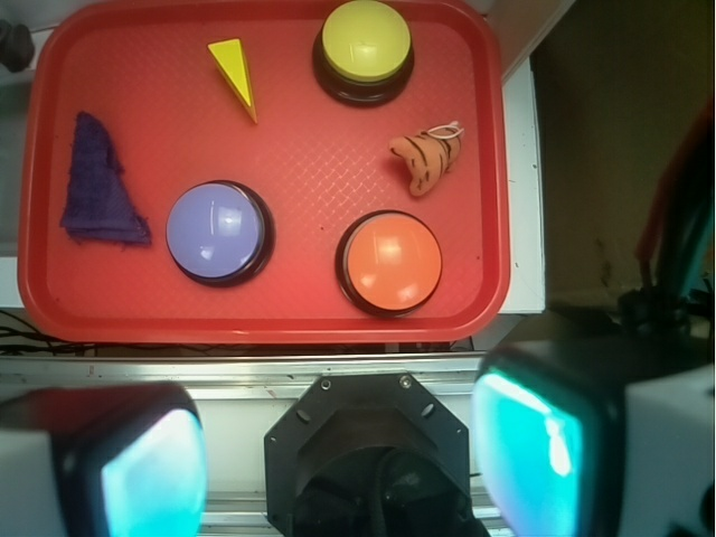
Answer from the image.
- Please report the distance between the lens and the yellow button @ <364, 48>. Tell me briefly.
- Around 27.5 cm.
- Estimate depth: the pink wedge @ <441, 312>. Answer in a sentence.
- The camera can't see the pink wedge from here.
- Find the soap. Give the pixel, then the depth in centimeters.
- I can't spot any soap.
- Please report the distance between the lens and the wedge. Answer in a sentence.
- The depth is 27.1 cm.
